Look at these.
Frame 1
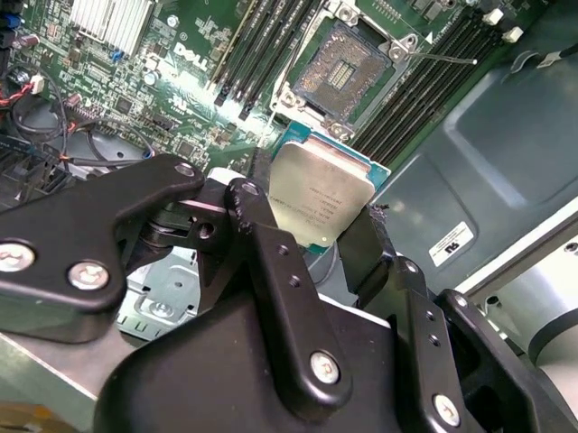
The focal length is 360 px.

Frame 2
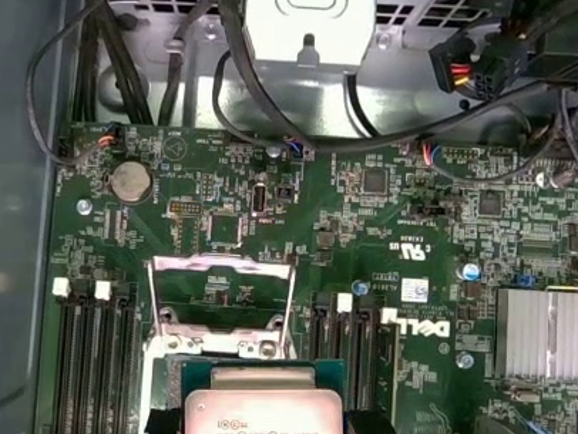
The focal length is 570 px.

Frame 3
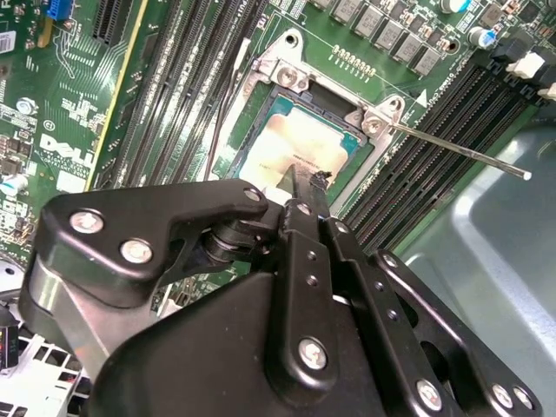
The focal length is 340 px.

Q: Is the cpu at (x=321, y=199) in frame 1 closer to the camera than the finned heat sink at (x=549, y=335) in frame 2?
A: Yep.
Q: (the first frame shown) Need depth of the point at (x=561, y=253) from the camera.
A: 348 mm.
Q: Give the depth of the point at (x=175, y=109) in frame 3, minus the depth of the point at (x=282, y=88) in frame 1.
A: -112 mm.
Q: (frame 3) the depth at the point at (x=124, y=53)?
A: 146 mm.
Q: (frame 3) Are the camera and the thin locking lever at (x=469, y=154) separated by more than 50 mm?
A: Yep.
